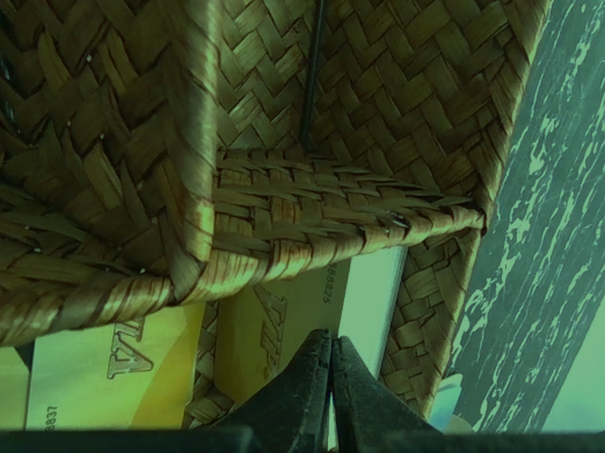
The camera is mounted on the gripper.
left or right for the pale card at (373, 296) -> right
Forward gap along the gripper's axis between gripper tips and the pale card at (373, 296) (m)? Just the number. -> 0.011
